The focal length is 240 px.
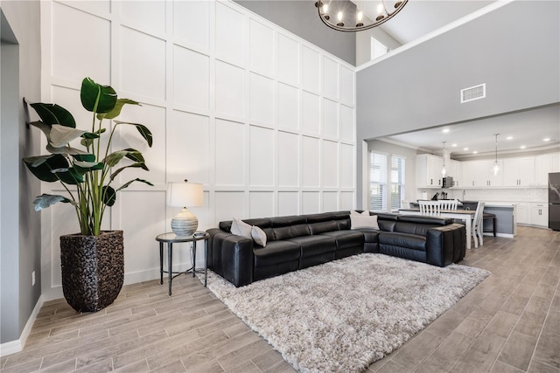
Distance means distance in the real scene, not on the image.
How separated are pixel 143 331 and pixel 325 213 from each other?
373 centimetres

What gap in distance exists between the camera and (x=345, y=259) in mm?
4227

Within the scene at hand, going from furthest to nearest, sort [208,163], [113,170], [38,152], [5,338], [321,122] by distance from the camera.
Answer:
1. [321,122]
2. [208,163]
3. [113,170]
4. [38,152]
5. [5,338]

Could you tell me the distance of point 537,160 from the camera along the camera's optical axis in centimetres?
832

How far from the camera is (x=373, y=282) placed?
3.12 metres

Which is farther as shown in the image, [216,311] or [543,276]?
[543,276]

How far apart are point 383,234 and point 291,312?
2.90m

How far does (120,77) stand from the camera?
3.14 meters

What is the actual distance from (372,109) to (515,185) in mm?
6963

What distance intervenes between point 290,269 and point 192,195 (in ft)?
5.58

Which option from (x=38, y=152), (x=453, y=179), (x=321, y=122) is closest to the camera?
(x=38, y=152)

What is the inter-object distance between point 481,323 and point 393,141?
6148 mm

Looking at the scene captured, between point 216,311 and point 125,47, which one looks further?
point 125,47

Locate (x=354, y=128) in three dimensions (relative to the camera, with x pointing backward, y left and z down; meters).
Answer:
(-6.41, -1.97, -1.52)

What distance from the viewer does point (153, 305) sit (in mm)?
2582

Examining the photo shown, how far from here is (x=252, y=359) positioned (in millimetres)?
1750

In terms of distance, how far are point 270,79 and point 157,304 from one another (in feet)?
13.5

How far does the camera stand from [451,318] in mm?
2299

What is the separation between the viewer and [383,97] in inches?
230

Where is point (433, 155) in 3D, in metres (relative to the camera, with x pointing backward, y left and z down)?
(-8.94, -5.63, -1.15)

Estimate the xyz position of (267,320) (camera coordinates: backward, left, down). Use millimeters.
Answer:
(-2213, 115, 1215)

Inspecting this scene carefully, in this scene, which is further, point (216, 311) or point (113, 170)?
point (113, 170)

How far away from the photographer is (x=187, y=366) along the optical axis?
168cm
